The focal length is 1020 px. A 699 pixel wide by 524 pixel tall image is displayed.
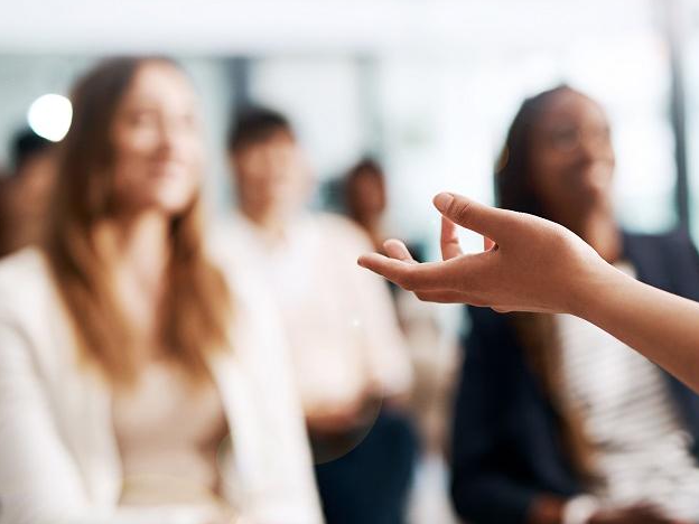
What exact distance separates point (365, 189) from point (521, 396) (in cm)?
277

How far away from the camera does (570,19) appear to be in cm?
643

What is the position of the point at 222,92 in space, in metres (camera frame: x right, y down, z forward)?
(-0.82, -1.10, 6.71)

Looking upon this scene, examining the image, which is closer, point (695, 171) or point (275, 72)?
point (695, 171)

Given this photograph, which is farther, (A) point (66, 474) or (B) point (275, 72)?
(B) point (275, 72)

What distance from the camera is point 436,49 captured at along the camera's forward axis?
6838 millimetres

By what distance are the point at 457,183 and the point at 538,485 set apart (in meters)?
0.52

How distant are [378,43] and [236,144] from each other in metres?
4.23

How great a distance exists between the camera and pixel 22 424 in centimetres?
142

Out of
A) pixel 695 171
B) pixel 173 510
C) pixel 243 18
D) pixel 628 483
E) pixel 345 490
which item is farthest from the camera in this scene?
pixel 243 18

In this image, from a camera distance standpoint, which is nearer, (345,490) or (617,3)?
(345,490)

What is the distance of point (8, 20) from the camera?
6.17 m

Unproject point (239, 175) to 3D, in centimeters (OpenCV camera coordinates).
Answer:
(-31, -24, 290)

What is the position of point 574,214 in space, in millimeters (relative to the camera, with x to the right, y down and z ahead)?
(327, -70, 1466)

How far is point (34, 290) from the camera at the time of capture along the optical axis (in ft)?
4.92

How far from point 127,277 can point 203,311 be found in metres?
0.13

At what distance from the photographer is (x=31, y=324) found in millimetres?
1464

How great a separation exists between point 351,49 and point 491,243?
634 cm

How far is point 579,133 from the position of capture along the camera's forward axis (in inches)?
60.6

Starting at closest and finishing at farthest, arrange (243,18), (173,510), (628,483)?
(173,510) → (628,483) → (243,18)

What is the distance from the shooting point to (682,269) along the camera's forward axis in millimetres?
1699

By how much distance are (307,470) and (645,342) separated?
3.54 feet

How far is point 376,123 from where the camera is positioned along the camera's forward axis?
702 cm
